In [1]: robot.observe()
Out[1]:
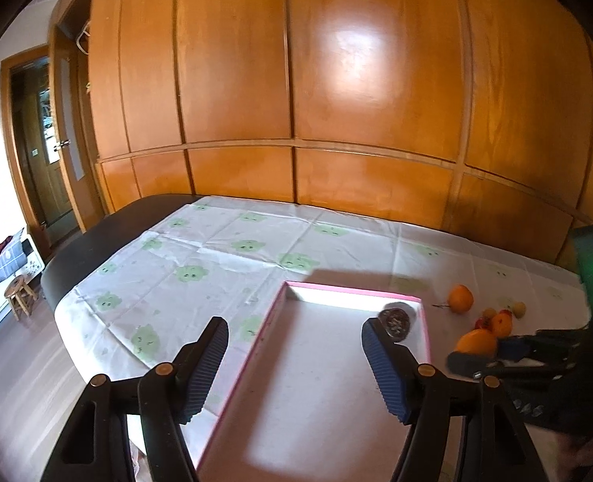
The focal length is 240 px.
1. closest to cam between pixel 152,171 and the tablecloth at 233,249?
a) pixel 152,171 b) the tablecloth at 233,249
b
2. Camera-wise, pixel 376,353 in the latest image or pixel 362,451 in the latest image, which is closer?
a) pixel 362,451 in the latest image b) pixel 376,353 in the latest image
b
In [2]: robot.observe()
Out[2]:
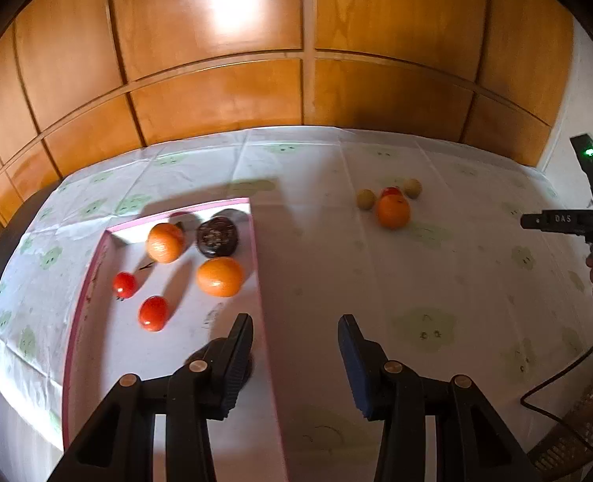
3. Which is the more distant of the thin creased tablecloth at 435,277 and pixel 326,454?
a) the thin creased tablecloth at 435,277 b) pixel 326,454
a
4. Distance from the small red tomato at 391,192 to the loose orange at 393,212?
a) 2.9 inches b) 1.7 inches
b
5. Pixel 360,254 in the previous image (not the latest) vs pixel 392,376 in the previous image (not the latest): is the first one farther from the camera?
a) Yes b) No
a
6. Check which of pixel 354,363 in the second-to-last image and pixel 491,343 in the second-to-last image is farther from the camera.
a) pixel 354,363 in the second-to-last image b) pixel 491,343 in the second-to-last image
a
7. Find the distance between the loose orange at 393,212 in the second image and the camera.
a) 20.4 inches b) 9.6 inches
b
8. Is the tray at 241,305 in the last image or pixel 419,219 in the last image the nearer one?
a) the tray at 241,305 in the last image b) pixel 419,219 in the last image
a
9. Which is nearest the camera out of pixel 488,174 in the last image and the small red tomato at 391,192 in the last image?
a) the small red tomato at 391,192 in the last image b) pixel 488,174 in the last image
a
